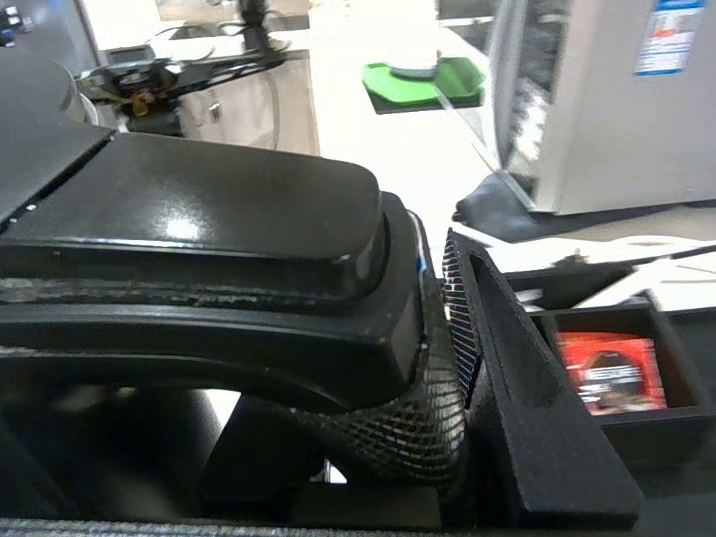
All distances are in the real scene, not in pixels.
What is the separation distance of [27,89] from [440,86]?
3.101ft

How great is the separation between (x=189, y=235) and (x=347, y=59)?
137.3 centimetres

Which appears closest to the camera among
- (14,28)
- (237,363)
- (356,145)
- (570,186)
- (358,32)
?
(237,363)

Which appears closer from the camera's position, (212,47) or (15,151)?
(15,151)

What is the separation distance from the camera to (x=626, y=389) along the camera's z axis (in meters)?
0.334

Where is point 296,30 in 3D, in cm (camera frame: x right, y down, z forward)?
(-20.8, -80.8, 164.7)

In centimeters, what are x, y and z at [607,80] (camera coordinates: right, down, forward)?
(24.3, -18.2, 47.0)

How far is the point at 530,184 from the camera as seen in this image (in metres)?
0.568

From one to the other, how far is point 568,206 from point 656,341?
24.4 centimetres

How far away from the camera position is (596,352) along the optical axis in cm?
35.1

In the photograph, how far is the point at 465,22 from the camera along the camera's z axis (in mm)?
775

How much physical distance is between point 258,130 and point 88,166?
171.4cm

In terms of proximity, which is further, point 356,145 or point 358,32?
point 358,32

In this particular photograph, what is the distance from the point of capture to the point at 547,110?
0.496m

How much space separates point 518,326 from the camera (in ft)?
0.290

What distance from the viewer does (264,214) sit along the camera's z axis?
6.2 centimetres

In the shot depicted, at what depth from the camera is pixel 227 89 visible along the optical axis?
152.0 centimetres

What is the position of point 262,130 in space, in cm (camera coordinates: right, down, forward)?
(-33.2, -47.8, 169.6)

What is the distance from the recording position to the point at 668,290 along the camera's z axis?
1.543 feet

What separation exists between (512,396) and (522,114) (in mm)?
545

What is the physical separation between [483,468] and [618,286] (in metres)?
0.342

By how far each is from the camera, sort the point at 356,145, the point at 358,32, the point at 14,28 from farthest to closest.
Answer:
the point at 358,32
the point at 14,28
the point at 356,145
